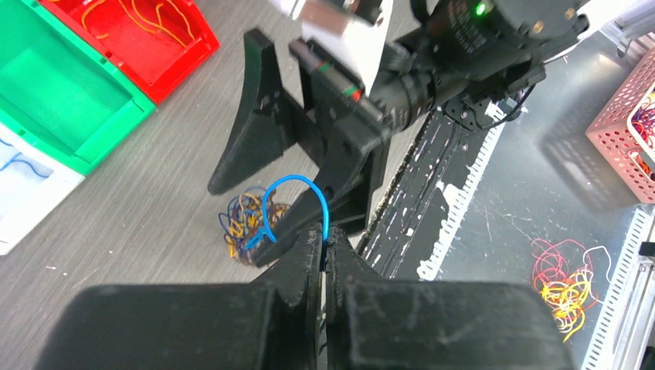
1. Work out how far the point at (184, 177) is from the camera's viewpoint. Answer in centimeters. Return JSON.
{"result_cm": 45.7}
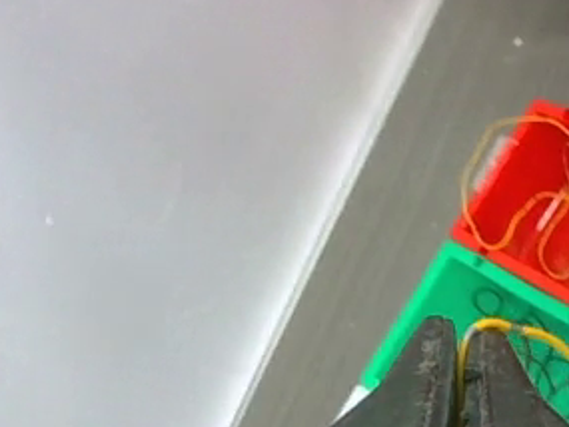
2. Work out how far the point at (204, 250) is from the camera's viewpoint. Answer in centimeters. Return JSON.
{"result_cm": 74.9}
